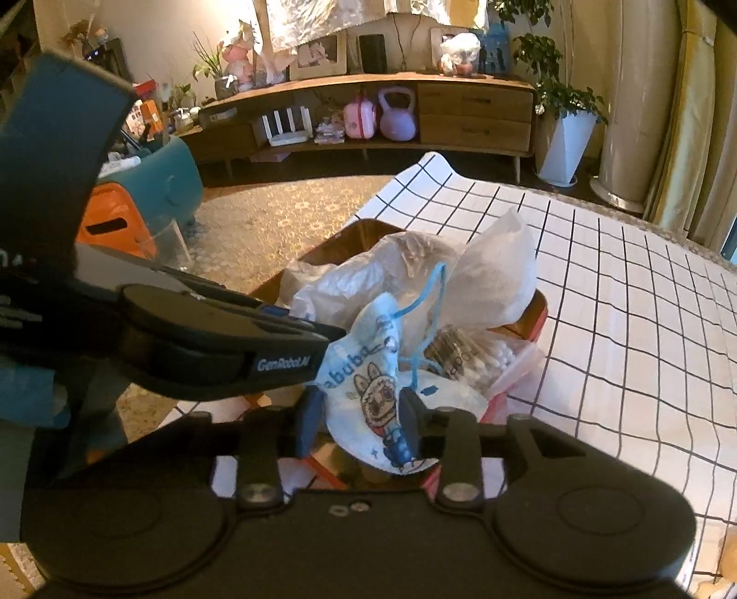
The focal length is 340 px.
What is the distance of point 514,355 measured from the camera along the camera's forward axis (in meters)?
0.18

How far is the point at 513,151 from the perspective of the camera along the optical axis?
131.7cm

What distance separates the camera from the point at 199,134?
5.244 ft

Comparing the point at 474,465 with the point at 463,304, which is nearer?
the point at 474,465

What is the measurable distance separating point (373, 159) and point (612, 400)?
171.1 cm

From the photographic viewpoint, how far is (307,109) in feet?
5.02

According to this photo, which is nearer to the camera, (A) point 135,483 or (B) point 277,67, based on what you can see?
(A) point 135,483

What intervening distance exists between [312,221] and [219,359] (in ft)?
1.22

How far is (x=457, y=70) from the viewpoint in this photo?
1186mm

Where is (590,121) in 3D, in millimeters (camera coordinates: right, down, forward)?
(1021, -860, 1100)

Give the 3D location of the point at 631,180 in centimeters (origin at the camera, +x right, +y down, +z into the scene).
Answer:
(123.9, -61.3, 112.1)

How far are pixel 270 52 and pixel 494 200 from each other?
167.4cm

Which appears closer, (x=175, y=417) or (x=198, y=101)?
(x=175, y=417)

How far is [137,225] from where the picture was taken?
34.9cm

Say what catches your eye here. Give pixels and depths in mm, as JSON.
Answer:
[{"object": "white translucent bag", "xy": [498, 272], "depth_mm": 201}]

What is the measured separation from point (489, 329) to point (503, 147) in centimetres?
145.6

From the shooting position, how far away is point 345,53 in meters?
1.38

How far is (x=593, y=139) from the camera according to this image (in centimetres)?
127.0
